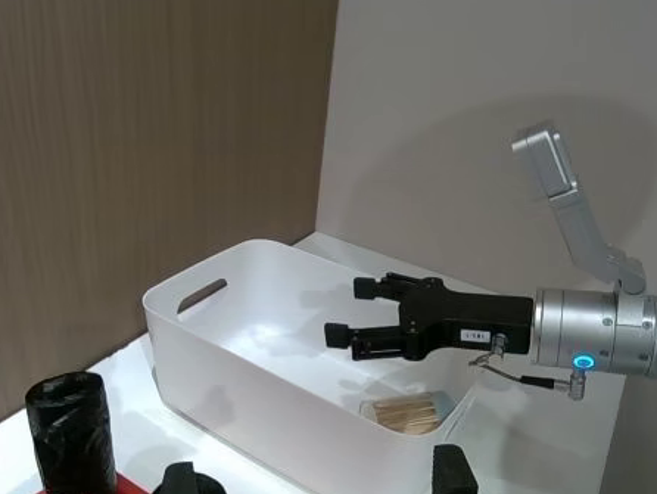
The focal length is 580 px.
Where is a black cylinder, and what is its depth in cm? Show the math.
Position in the image: (68, 407)
Endpoints: (46, 492), (115, 479)
Apparent size = √((115 − 46)² + (492 − 479)²) = 70 px
Actual size ≈ 4.3 cm
Distance from the camera = focal length × actual size ÷ apparent size = 580 × 4.3 ÷ 70 = 35.6 cm
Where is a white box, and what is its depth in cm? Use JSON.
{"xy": [245, 363], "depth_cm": 47.0}
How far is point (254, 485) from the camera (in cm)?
50.1
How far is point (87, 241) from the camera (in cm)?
57.1
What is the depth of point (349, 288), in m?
0.62
